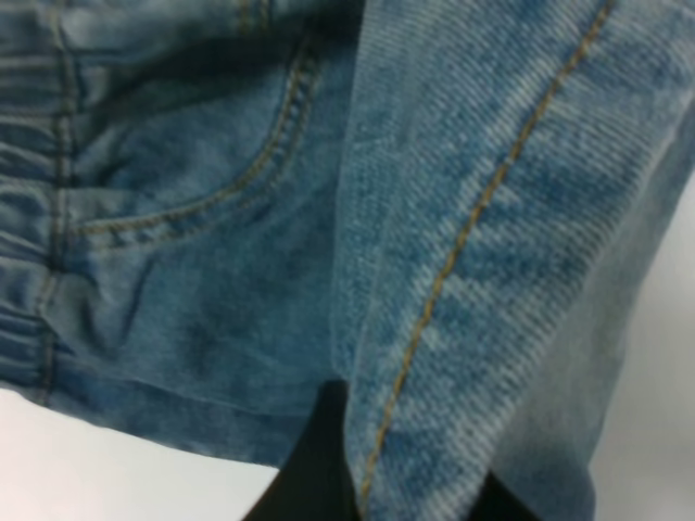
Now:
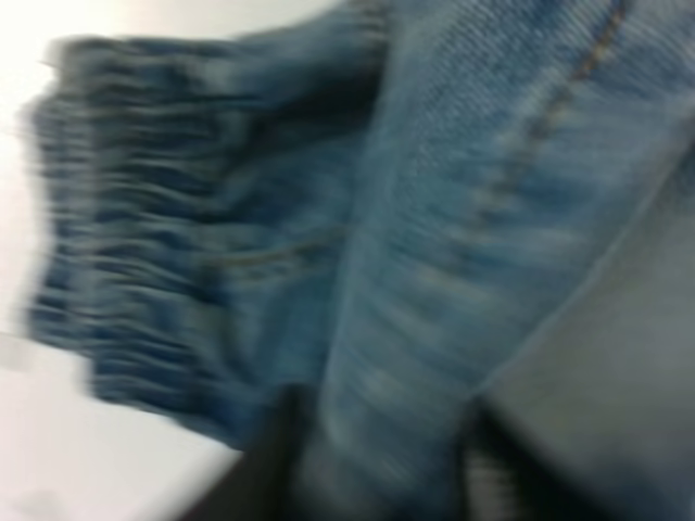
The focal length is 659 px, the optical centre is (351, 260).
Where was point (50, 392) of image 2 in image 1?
out of view
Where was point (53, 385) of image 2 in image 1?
out of view
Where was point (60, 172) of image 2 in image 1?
out of view
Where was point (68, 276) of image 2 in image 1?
out of view
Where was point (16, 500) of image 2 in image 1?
out of view
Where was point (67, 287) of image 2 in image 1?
out of view
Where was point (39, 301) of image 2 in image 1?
out of view
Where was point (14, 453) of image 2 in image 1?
out of view
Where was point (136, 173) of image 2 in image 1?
out of view
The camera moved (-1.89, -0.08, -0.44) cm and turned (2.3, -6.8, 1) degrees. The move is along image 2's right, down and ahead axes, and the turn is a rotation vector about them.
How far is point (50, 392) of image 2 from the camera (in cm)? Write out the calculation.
Match in image 1: out of view, so can't triangulate
Depth ≈ 27.4 cm
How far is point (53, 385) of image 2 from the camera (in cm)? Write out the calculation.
Match in image 1: out of view, so can't triangulate
Depth ≈ 27.4 cm
